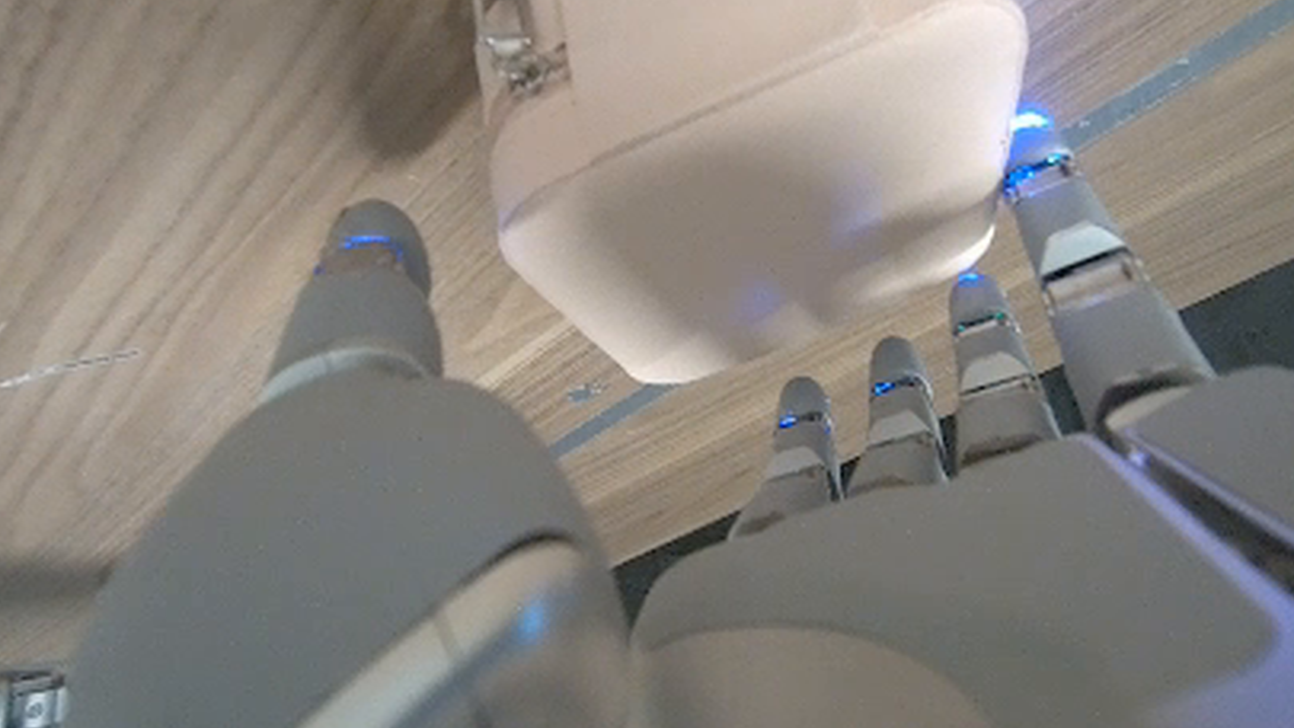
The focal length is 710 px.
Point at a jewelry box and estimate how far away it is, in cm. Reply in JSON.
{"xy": [755, 103], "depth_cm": 10.9}
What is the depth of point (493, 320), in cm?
23.7
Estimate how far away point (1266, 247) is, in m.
0.369
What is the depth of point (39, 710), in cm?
26.5
